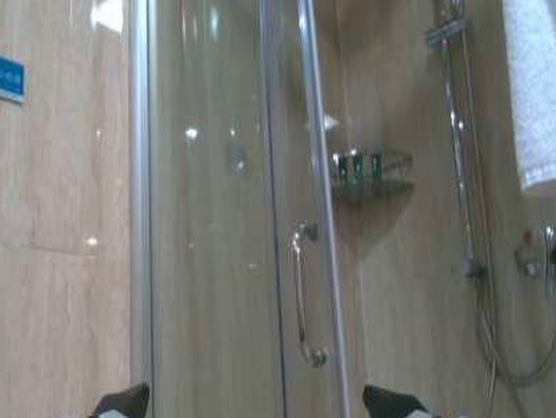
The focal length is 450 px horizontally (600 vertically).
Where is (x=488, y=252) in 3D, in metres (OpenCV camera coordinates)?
(0.588, 0.094, 1.310)

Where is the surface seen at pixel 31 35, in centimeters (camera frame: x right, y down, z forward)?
(-49.7, -26.3, 87.7)

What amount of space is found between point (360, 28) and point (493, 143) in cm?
59.9

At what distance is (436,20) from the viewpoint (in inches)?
57.80

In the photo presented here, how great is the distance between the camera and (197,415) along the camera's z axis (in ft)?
2.579

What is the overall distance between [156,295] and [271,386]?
348mm

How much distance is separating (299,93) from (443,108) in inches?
33.46

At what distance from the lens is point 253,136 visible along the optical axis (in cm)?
78.7

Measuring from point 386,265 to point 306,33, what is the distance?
91.8 cm

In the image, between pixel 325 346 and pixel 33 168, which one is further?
pixel 33 168

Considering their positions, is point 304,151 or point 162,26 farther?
point 162,26

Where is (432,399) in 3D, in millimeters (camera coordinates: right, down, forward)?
(457, 425, 1352)

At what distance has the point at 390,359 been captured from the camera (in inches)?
57.56

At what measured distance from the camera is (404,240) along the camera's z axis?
1.491 m

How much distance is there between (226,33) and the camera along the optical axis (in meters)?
0.884

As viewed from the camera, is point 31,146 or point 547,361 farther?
point 547,361

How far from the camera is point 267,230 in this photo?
72.6 cm

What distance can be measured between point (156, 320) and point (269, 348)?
1.037ft

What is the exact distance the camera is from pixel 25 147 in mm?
826

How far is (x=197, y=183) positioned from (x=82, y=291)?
281 millimetres

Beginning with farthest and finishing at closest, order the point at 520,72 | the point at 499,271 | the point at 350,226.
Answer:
1. the point at 350,226
2. the point at 499,271
3. the point at 520,72

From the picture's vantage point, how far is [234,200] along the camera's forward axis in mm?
800

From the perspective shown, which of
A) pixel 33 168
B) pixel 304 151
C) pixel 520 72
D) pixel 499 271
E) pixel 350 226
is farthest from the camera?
pixel 350 226
